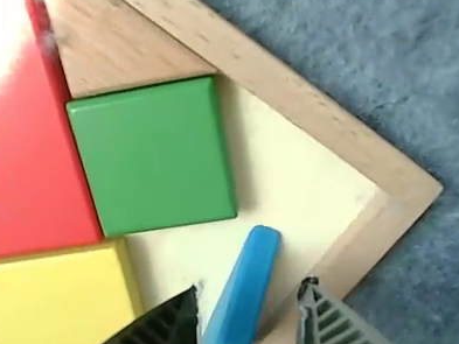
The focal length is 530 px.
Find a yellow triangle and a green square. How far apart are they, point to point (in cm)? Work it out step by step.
Yellow triangle: pixel (46, 308), depth ≈ 14.8 cm
Green square: pixel (152, 147), depth ≈ 12.8 cm
Offset across the image ≈ 5.3 cm
Depth offset = 14.8 - 12.8 = 2.0 cm
Straight-line distance = sqrt(offset across the image^2 + depth offset^2) = sqrt(5.3^2 + 2.0^2) = 5.7 cm
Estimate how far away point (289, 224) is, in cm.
14.3
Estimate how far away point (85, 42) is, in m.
0.12
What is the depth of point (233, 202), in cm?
13.3
